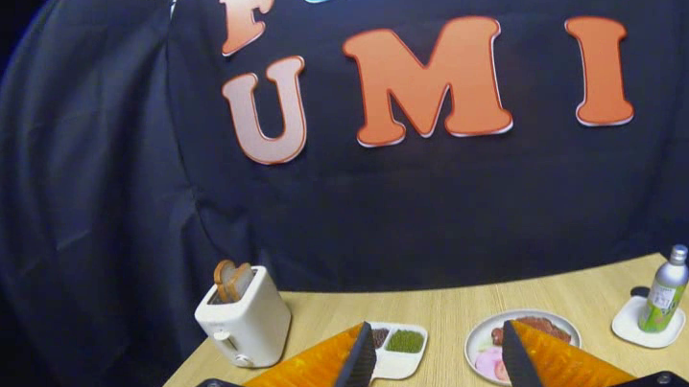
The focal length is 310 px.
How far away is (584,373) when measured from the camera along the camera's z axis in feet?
0.218

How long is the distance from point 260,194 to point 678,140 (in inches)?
46.67

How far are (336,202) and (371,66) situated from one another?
0.409 meters

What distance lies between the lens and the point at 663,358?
0.221 m

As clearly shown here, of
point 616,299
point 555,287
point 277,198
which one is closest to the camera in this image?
point 616,299

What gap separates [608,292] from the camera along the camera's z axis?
44.9cm

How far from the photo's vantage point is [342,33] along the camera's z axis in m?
0.675

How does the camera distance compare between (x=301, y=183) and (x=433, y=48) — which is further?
(x=301, y=183)

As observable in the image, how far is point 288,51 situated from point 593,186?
0.861 meters

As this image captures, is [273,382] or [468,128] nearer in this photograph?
[273,382]

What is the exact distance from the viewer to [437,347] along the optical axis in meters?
0.499

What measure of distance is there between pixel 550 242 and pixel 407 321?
0.420 meters

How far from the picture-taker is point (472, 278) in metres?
0.764

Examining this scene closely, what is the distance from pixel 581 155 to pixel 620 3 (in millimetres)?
464

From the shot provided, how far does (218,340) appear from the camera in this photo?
48.9 cm

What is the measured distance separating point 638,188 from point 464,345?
1.954ft

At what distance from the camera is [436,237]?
0.765 meters

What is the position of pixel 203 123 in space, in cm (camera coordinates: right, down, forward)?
(-49.1, -26.1, 96.7)

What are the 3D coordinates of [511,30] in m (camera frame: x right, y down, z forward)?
(0.326, -0.412, 0.517)

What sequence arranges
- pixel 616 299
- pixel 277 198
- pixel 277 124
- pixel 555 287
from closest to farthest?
pixel 616 299, pixel 555 287, pixel 277 124, pixel 277 198

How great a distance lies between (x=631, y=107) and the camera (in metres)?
0.457

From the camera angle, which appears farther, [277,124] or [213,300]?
[277,124]

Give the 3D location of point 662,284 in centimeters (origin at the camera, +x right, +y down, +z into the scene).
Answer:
(45.4, 16.5, 26.5)
